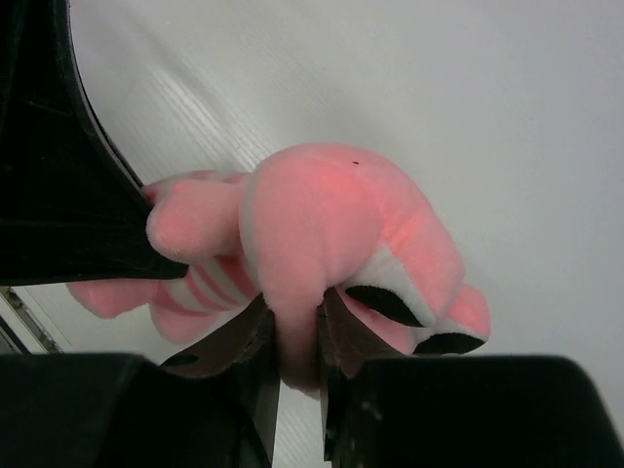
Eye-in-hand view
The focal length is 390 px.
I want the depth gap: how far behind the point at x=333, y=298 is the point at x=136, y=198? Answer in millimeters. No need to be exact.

roughly 35 mm

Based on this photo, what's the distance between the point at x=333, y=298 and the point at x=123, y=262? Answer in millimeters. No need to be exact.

roughly 97 mm

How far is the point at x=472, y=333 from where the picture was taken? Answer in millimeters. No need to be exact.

roughly 181 mm

